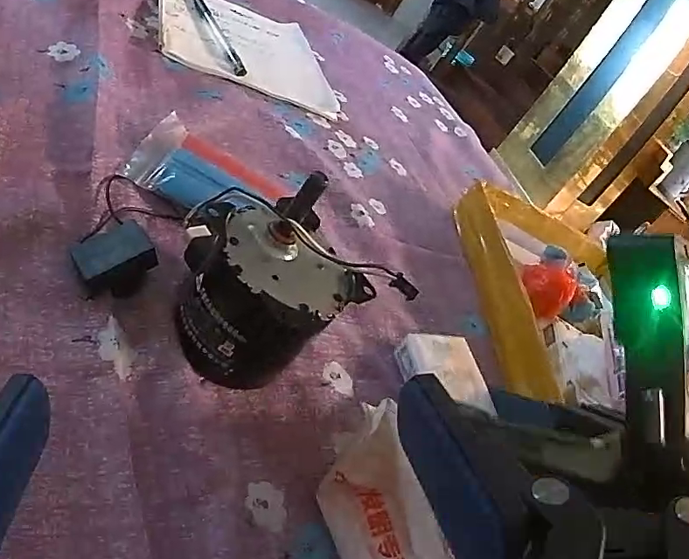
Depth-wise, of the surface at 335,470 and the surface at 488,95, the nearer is the surface at 335,470.
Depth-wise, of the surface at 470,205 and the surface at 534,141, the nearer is the surface at 470,205.
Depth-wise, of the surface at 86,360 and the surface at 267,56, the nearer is the surface at 86,360.
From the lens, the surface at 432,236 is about 42.4cm away.
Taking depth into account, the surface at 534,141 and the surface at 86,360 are 237.4cm apart.
